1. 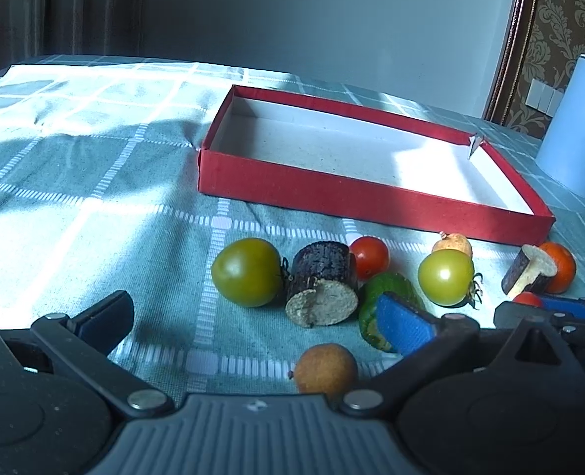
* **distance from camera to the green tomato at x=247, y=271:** 0.17 meters
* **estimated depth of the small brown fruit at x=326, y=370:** 0.14 meters
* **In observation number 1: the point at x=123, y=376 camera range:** 0.07 meters
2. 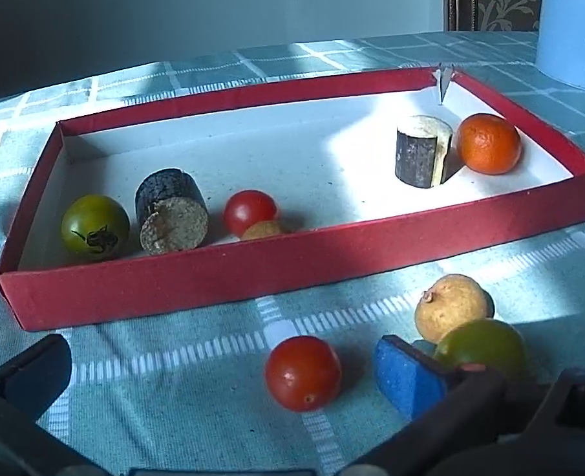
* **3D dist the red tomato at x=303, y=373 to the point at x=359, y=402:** 0.03 meters
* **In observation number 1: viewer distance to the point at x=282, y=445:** 0.05 meters
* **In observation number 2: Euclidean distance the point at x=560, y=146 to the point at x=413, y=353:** 0.22 meters
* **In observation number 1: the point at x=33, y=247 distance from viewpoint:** 0.17 meters
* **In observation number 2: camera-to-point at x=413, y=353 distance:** 0.12 meters
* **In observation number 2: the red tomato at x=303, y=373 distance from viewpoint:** 0.15 meters
